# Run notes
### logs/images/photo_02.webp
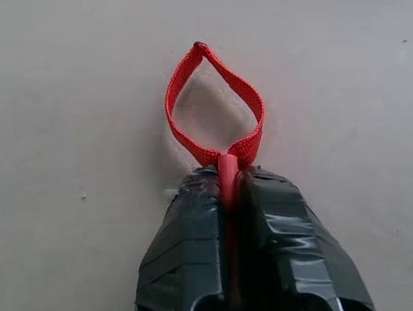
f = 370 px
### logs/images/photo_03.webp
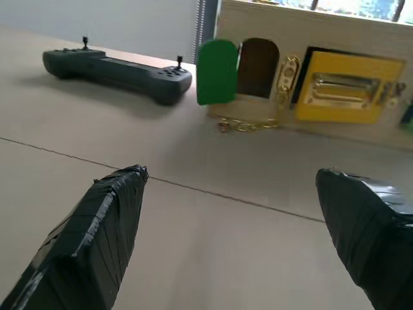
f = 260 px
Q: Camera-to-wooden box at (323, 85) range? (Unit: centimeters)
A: 25.5 cm.
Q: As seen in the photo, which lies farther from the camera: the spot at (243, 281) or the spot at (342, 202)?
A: The spot at (243, 281).
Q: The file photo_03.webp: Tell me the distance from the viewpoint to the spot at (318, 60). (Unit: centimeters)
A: 24.2 cm.
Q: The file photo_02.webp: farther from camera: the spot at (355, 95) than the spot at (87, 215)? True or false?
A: True.
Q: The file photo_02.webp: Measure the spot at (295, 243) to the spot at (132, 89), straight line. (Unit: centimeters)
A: 9.3 cm.
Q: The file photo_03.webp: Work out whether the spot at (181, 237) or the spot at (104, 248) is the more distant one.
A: The spot at (181, 237).
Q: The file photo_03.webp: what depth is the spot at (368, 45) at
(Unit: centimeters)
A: 24.5 cm.
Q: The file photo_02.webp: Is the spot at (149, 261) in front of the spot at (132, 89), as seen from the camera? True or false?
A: True.
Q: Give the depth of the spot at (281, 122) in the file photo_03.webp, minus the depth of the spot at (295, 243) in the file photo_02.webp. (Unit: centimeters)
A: 23.3 cm.
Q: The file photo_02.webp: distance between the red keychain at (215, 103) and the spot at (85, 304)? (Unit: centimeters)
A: 7.7 cm.
